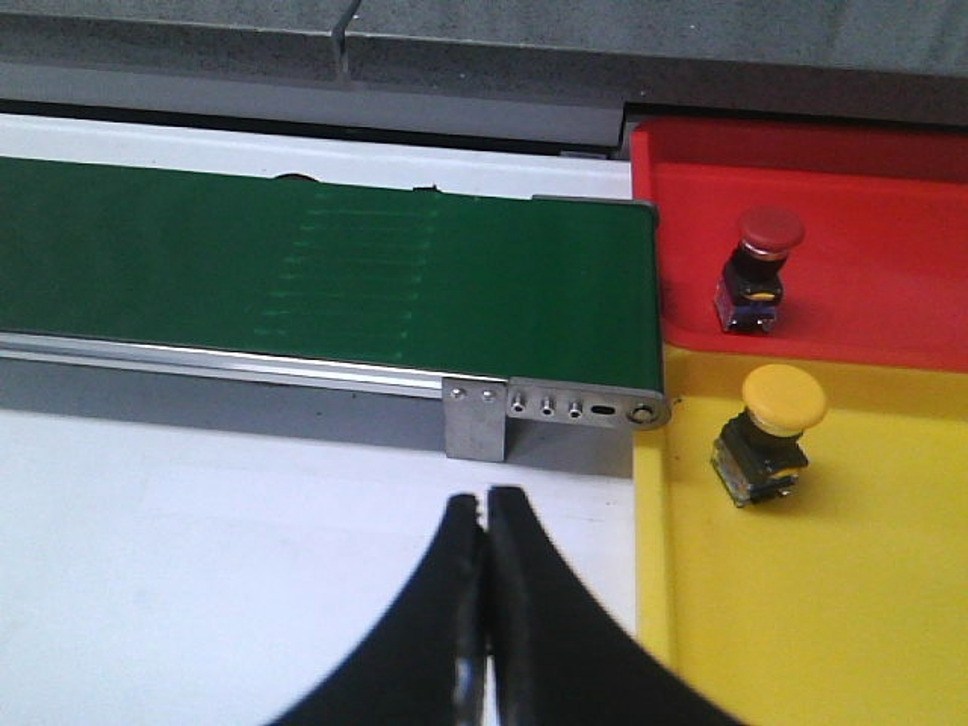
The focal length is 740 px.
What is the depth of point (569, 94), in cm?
57.4
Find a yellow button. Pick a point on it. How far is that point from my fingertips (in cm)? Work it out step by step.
Where the fingertips would meet: pixel (498, 549), depth ≈ 11.7 cm
Yellow button: pixel (784, 400), depth ≈ 34.8 cm
Ahead = object depth - fingertip depth = 34.8 - 11.7 = 23.1 cm
Right of the fingertips ≈ 13.9 cm
Down from the fingertips ≈ -0.7 cm
Straight-line distance = sqrt(ahead^2 + right^2 + down^2) = sqrt(23.1^2 + 13.9^2 + (-0.7)^2) = 27.0 cm
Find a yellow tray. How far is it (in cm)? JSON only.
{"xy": [811, 605], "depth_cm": 35.9}
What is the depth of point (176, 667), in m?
0.343
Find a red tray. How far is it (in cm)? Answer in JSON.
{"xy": [874, 280], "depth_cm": 51.4}
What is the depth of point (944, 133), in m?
0.565
